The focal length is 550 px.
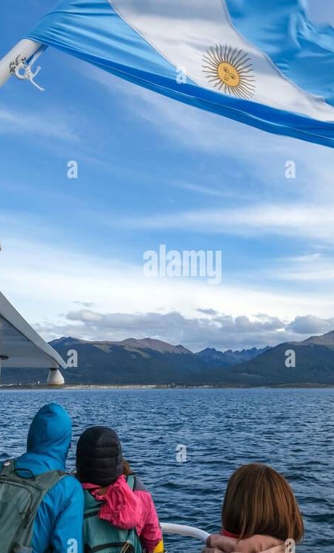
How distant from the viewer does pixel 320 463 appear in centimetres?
3349

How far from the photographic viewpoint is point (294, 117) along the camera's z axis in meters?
6.15

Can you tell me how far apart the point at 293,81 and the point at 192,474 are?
971 inches

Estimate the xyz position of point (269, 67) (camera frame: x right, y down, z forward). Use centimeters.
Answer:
(118, -241, 646)

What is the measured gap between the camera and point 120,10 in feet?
18.3

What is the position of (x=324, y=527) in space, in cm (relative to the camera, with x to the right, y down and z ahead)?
(522, 830, 1777)

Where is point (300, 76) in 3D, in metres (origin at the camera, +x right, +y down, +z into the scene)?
(1.58, -2.36, 6.61)

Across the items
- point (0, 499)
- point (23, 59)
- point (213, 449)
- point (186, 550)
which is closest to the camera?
point (0, 499)

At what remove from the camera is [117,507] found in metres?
3.45

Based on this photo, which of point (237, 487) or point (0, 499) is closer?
point (237, 487)

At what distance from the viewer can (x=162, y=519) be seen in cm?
1842

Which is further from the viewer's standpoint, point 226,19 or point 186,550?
point 186,550

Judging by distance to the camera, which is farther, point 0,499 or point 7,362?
point 7,362

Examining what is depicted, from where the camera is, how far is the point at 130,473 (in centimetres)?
383

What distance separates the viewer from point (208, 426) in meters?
63.8

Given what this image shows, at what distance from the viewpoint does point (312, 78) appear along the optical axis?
6.65 metres

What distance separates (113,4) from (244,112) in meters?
1.67

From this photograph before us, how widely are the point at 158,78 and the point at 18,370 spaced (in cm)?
736

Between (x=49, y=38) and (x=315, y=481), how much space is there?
86.0ft

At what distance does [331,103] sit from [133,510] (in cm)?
530

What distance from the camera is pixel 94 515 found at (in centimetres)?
349

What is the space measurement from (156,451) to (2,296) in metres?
37.7

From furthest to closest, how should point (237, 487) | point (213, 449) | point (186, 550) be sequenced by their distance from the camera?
point (213, 449)
point (186, 550)
point (237, 487)
